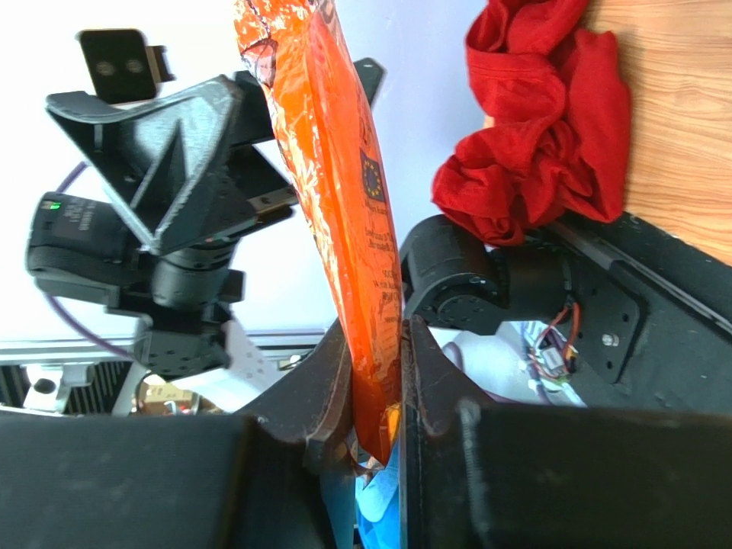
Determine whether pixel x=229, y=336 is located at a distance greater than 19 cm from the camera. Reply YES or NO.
YES
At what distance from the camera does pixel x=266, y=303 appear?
Approximately 74.1 cm
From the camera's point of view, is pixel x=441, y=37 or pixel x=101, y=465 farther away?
Pixel x=441, y=37
